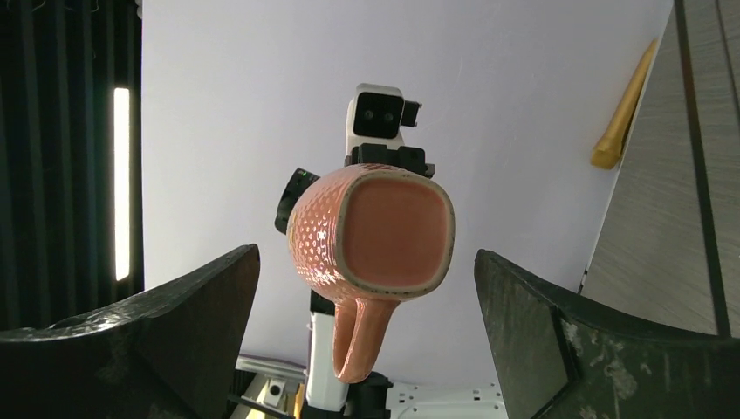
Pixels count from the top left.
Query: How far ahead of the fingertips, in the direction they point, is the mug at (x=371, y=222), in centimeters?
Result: Approximately 0.8 centimeters.
